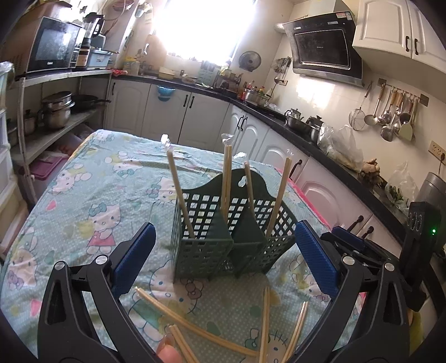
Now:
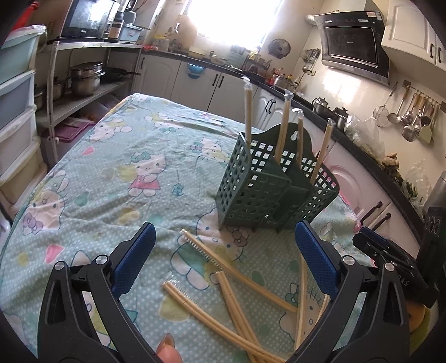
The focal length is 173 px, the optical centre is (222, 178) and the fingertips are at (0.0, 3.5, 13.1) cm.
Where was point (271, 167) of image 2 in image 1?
[215, 223]
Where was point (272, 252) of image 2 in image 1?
[229, 300]
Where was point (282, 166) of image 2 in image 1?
[234, 214]
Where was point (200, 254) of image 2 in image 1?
[153, 310]
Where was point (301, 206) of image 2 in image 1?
[257, 255]
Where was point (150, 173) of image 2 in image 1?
[106, 228]
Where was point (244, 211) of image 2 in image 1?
[192, 267]
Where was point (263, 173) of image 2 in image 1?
[198, 239]
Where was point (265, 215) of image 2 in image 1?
[219, 265]
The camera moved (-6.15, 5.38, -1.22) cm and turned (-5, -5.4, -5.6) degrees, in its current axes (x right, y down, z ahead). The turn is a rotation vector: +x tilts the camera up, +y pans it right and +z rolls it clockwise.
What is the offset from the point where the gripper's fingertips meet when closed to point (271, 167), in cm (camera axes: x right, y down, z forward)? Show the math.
Same point in image 1: (215, 223)
Lens distortion: small
With the camera's turn undone = (215, 223) rotated by (5, 5.4, 5.6) degrees = (228, 207)
Shift in x = 228 − 271 = -43 px
Pixels from centre = 228 − 222 = 6 px
Depth = (focal length × move right − pixels from centre × move ahead) / shift = (173 × (-6.15) − 6 × (-1.22)) / (-43) = (-1063.95 − (-7.32)) / (-43) = -1056.63 / (-43) = 24.6 cm
Right of the camera ≈ 7.2 cm
Down from the camera ≈ -1.6 cm
From the fingertips = (right, down, depth) − fingertips = (7.2, -1.6, 24.6) − (0.0, 3.5, 13.1) = (7.2, -5.1, 11.5) cm
If I closed now, would that point be between the fingertips? no
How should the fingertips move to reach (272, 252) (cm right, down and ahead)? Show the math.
Same point in image 1: (229, 300)
Lens distortion: too large to triangulate
Depth by eye ≈ 24.0 cm
Right of the camera ≈ 7.6 cm
Down from the camera ≈ 11.3 cm
From the fingertips = (right, down, depth) − fingertips = (7.6, 11.3, 24.0) − (0.0, 3.5, 13.1) = (7.6, 7.8, 10.9) cm
If I closed now, would that point be between the fingertips? no
